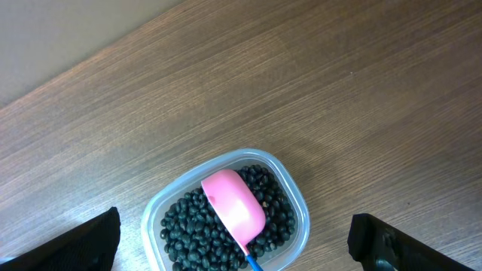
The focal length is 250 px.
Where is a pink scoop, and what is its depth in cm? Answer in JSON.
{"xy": [231, 199], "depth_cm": 21.7}
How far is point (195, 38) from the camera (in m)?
0.382
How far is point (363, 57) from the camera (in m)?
0.322
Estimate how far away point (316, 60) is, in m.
0.334
